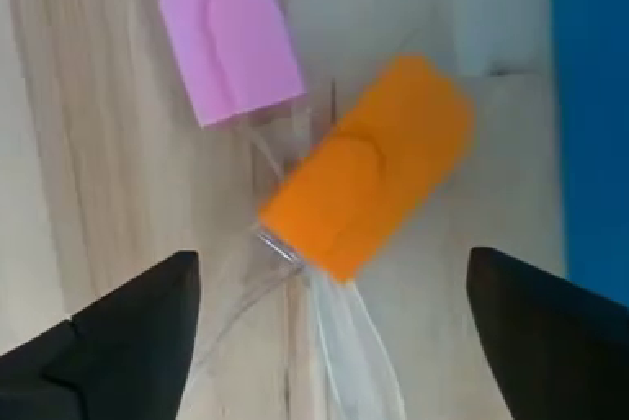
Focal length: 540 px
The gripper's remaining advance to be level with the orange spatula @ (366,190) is 3.6 centimeters.
